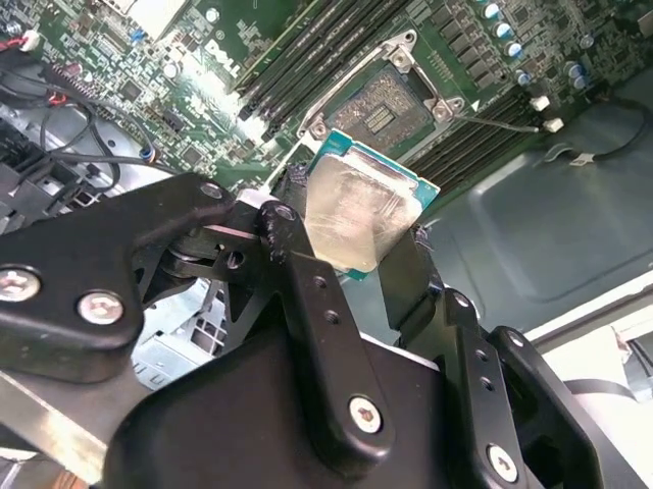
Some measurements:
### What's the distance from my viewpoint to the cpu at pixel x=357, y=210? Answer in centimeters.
Maybe 14.5 centimeters.

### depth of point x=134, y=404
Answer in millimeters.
Close to 59 millimeters.

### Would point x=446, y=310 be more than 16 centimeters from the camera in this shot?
Nope.

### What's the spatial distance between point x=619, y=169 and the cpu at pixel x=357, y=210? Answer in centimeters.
roughly 18.3 centimeters

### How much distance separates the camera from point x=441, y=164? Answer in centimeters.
Approximately 30.1 centimeters.

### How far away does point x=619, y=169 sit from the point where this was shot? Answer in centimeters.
It's about 23.1 centimeters away.

